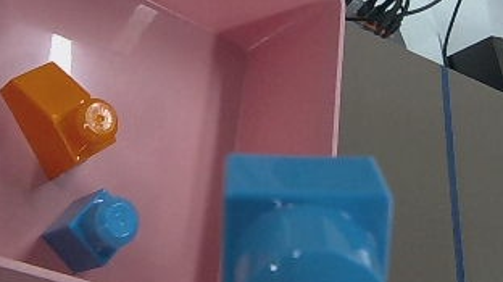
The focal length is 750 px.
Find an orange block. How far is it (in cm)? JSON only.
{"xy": [68, 124], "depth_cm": 42.1}
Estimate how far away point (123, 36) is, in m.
0.522
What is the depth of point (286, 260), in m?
0.127
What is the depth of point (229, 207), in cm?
14.4
